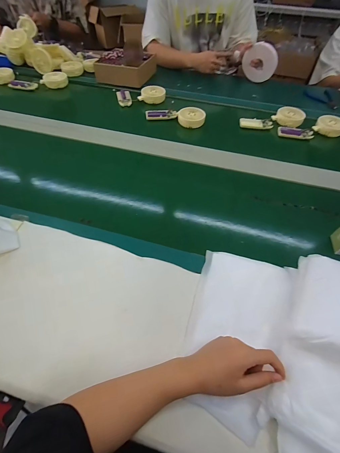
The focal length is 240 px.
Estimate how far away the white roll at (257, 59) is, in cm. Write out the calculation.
Opposite edges: (259, 41), (259, 83)
Actual span ≈ 16.9 cm
Apparent span = 83 − 41 = 42 px
Distance from the camera = focal length × actual span ÷ apparent span = 240 × 16.9 ÷ 42 = 96.6 cm
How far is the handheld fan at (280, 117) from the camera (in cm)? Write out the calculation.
Opposite edges: (239, 121), (306, 115)
Actual span ≈ 22.9 cm
Apparent span = √((306 − 239)² + (121 − 115)²) = 67 px
Distance from the camera = focal length × actual span ÷ apparent span = 240 × 22.9 ÷ 67 = 82.0 cm
